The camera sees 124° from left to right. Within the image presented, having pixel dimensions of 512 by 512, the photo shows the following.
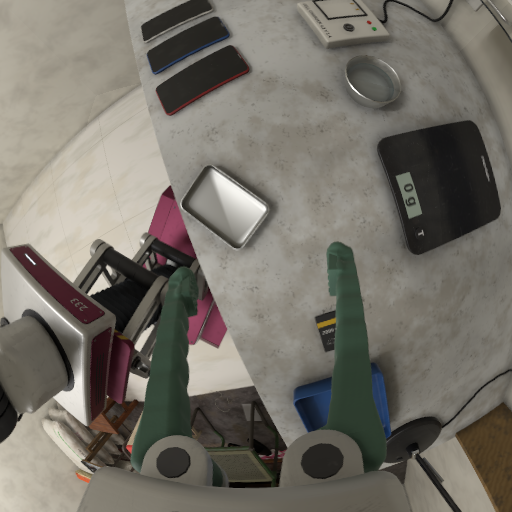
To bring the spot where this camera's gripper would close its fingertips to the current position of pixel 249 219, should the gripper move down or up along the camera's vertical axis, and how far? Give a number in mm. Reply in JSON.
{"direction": "up", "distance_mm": 59}

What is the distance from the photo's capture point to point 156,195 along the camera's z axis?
1185 mm

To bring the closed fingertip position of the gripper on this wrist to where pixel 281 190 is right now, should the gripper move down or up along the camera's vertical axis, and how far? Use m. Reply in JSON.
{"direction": "up", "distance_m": 0.098}

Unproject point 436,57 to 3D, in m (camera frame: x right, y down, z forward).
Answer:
(0.319, -0.351, 0.223)

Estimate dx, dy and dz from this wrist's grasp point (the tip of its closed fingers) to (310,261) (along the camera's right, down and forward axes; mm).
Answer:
(71, -2, 146)

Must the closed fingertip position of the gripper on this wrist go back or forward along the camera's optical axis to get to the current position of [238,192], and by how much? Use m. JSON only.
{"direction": "forward", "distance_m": 0.141}

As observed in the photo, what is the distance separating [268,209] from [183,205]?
12.2cm

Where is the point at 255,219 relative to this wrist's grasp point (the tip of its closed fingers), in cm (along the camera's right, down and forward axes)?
(-0.4, -5.9, 14.5)

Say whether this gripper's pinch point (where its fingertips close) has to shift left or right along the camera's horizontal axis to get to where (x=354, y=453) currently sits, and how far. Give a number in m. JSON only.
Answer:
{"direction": "right", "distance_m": 0.018}

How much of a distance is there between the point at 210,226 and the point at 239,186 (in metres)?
0.068

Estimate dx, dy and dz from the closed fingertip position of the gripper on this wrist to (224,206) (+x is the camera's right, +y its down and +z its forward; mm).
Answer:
(-47, -78, 147)

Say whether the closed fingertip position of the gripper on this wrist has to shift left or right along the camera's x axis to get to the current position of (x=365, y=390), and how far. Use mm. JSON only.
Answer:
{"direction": "right", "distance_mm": 27}

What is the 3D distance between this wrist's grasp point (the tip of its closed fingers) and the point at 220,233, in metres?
0.167

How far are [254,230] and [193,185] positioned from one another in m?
0.106

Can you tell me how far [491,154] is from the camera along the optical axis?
0.787ft

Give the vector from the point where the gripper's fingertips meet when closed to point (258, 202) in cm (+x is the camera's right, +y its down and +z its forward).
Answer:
(0.0, -8.2, 14.0)

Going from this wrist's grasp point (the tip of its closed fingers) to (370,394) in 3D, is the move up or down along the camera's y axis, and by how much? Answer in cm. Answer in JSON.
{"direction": "down", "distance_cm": 2.8}

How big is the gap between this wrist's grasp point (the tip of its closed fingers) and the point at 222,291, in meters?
0.184

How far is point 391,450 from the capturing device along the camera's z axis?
344 mm

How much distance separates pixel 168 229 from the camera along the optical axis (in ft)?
3.036
